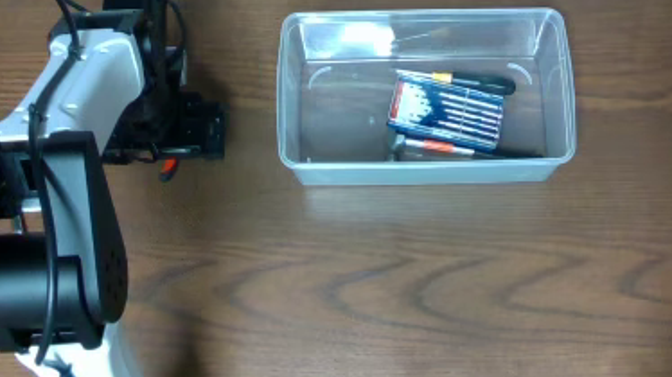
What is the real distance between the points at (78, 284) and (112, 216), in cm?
5.5
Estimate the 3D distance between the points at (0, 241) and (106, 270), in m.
0.069
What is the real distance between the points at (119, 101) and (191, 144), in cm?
20.7
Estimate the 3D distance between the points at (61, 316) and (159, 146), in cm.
35.4
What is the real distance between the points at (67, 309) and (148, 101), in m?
0.295
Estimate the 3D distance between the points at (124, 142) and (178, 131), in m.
0.056
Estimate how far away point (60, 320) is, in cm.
51.3
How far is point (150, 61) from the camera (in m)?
0.705
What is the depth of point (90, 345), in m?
0.533
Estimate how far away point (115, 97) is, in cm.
63.4
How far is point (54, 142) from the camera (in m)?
0.505
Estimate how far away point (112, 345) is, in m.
0.591
